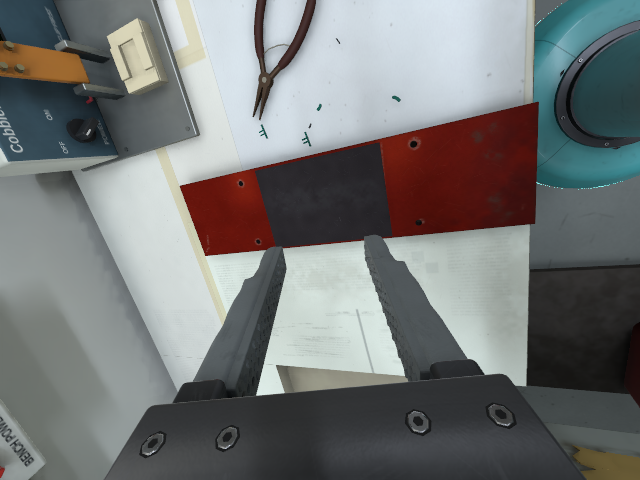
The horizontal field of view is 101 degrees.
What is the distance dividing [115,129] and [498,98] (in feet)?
1.50

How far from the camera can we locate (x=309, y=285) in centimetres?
36.0

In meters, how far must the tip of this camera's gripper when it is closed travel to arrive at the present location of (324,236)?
0.13

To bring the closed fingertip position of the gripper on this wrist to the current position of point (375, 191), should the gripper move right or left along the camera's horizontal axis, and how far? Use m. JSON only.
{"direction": "right", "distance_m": 0.053}

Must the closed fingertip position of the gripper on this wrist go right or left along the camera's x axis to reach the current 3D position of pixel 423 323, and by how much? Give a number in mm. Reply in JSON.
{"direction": "right", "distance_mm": 31}

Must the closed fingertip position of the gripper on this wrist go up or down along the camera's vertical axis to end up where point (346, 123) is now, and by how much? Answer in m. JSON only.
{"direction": "up", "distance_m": 0.130}

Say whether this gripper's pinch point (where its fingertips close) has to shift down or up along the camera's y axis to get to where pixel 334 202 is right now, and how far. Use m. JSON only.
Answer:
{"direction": "up", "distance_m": 0.049}

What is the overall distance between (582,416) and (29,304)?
1803mm

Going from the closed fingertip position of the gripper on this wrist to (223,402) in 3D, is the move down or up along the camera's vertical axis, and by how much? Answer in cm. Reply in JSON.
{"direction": "down", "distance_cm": 2.8}

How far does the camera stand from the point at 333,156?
0.868 feet

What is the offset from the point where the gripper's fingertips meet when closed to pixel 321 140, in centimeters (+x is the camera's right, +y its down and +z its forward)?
(-0.1, -11.7, 11.9)

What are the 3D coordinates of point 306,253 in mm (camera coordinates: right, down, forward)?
(-18, 18, 343)

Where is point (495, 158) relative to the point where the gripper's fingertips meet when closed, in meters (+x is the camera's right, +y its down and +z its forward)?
(0.148, -0.078, 0.056)

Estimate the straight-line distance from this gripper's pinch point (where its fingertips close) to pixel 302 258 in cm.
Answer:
18.3

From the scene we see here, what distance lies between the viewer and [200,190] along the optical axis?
33.2 cm

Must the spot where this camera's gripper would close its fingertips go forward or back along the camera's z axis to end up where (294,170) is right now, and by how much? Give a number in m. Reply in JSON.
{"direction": "forward", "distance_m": 0.114}

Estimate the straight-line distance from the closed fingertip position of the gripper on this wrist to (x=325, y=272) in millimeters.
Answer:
180

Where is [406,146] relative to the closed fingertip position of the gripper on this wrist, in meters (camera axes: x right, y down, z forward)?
(0.077, -0.095, 0.074)

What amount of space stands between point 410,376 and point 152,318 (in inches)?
21.84

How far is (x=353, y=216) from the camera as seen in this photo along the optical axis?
0.918ft
